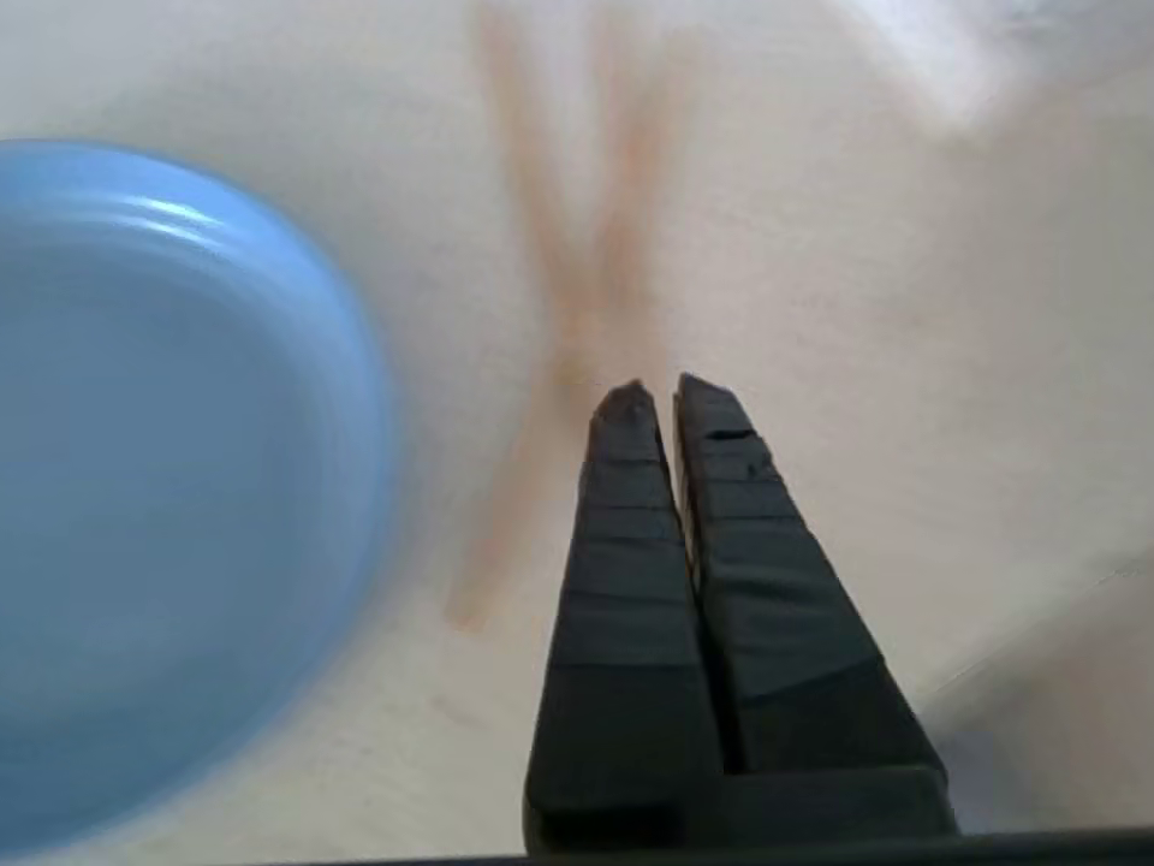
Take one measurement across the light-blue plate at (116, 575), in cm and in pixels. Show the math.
Real span ≈ 19.6 cm
Edge pixels: (116, 149), (116, 817)
Span in the image = 817 − 149 = 668 px
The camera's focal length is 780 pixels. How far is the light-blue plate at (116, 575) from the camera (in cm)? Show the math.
Depth = focal length × real span ÷ span in the image = 780 × 19.6 ÷ 668 = 22.9 cm
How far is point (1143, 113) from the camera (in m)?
0.35
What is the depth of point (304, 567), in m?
0.24
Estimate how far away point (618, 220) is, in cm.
30.1
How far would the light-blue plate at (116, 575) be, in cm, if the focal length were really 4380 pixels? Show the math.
Depth = focal length × real span ÷ span in the image = 4380 × 19.6 ÷ 668 = 128.5 cm
